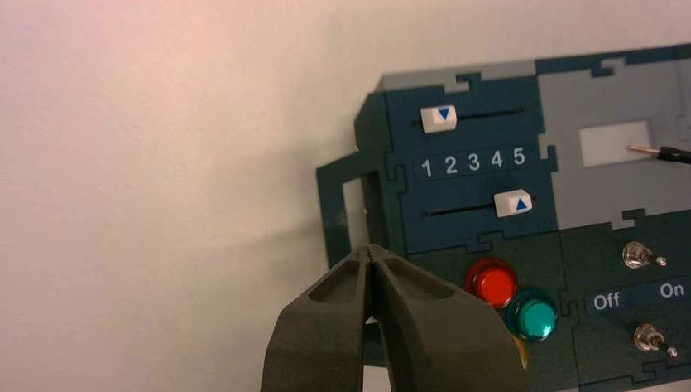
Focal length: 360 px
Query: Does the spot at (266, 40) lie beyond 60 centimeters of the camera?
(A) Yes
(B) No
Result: B
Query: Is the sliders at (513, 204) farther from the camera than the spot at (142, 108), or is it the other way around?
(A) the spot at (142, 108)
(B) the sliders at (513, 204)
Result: A
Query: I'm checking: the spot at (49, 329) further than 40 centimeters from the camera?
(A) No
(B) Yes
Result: A
